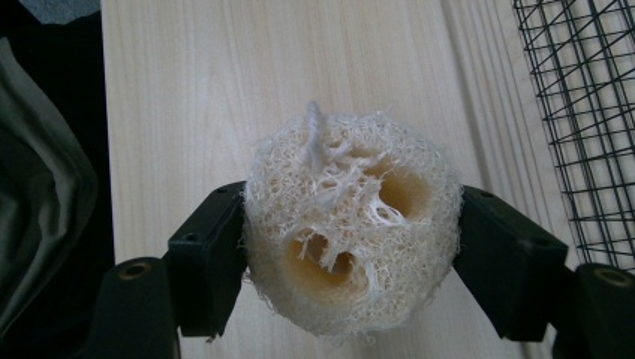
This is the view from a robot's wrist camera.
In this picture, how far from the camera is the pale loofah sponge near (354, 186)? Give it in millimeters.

approx. 71 mm

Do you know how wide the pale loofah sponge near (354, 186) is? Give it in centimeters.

approx. 4.8 cm

